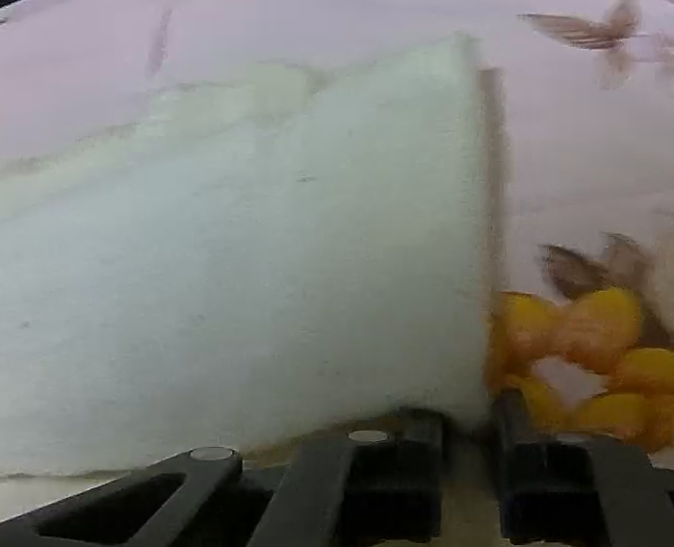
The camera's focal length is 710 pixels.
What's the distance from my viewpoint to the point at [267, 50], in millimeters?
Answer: 307
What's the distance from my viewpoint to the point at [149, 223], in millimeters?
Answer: 232
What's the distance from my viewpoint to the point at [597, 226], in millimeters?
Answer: 197
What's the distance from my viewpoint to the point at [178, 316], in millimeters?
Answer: 196
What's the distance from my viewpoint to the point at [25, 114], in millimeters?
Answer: 326
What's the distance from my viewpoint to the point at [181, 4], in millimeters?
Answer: 362
